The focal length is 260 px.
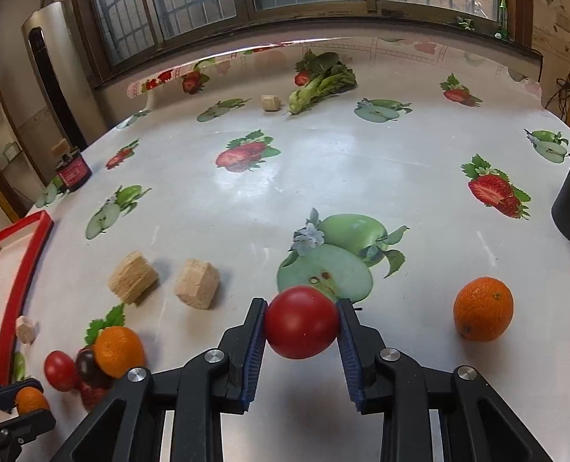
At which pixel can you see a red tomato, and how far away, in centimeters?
(301, 322), 10.0 centimeters

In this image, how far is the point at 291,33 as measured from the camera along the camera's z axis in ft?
3.181

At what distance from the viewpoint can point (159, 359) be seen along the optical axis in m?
0.143

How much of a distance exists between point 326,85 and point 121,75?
1847 mm

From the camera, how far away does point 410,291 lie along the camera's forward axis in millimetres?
146

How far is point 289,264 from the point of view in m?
0.177

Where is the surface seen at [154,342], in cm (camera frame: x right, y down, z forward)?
(-9.0, 7.5, 15.2)

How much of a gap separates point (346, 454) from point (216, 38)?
1.533m

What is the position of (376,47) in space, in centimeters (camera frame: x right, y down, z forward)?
(15.3, -32.2, 35.8)

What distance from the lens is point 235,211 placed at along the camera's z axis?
223 mm

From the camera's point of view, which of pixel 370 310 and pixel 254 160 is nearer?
pixel 370 310

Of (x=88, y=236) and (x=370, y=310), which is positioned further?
(x=88, y=236)

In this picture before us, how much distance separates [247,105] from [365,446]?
0.461 meters

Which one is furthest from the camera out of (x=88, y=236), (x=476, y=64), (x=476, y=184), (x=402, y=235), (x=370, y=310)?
(x=476, y=64)

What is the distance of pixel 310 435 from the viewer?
0.103m

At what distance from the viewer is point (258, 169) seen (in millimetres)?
260

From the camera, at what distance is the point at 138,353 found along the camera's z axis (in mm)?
131

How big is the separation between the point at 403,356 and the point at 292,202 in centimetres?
16.1
